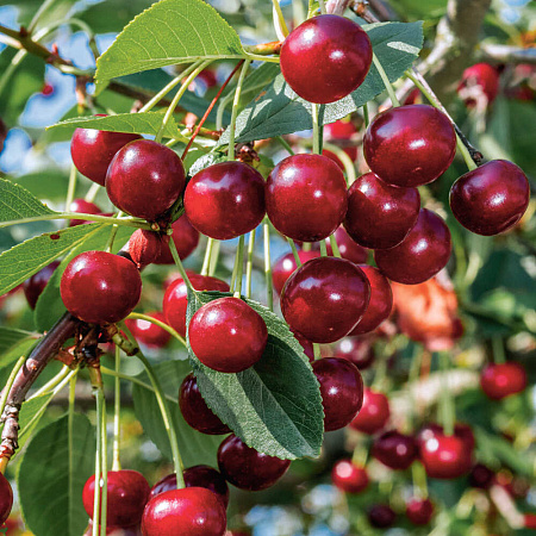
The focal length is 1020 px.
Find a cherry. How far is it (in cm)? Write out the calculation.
Pixel: (410, 144)
Edge pixels: (365, 153), (455, 136)
Apparent size = √((455 - 365)² + (153 - 136)²) = 92 px
True size ≈ 2.0 cm
Distance = focal length · true size / apparent size = 1020 · 2.0 / 92 = 22.2 cm
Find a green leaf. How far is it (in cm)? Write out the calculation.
Pixel: (298, 111)
Edge pixels: (219, 142), (422, 37)
Apparent size = √((422 - 219)² + (142 - 37)²) = 229 px
True size ≈ 5.7 cm
Distance = focal length · true size / apparent size = 1020 · 5.7 / 229 = 25.4 cm
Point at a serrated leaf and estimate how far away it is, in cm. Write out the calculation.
Pixel: (266, 392)
Edge pixels: (200, 292), (311, 456)
Apparent size = √((311 - 200)² + (456 - 292)²) = 198 px
True size ≈ 4.5 cm
Distance = focal length · true size / apparent size = 1020 · 4.5 / 198 = 23.2 cm
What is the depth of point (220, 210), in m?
0.226
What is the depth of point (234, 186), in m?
0.227
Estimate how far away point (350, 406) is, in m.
0.246
